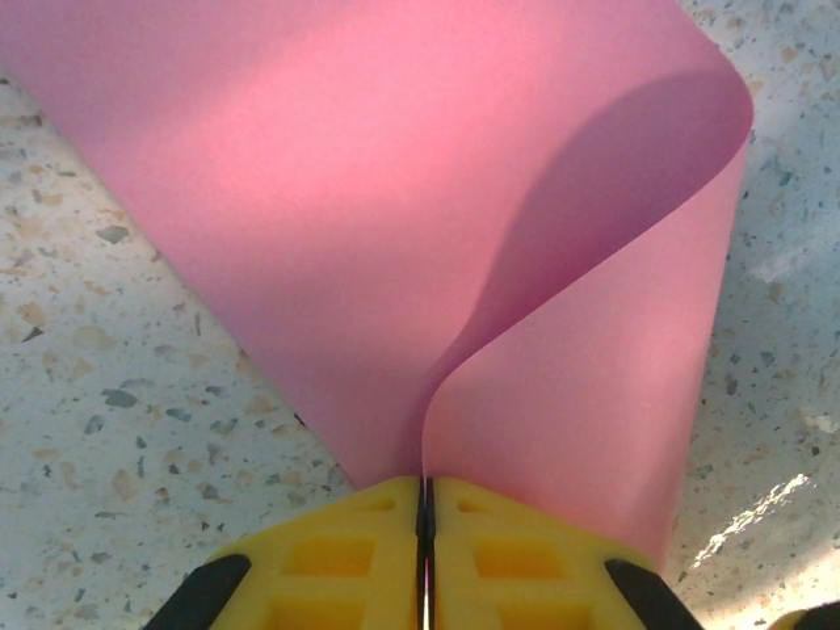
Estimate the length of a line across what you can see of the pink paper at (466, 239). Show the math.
Physical span ≈ 11.0 cm
Endpoints: (89, 164), (717, 290)
Span in pixels = √((717 - 89)² + (290 - 164)²) = 641 px
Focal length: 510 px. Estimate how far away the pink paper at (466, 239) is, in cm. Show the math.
Depth = focal length × physical span / span in pixels = 510 × 11.0 / 641 = 8.8 cm
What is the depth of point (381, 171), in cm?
8.4
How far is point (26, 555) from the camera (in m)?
0.08
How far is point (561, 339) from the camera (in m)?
0.09
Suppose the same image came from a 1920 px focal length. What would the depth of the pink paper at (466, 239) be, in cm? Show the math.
Depth = focal length × physical span / span in pixels = 1920 × 11.0 / 641 = 32.9 cm
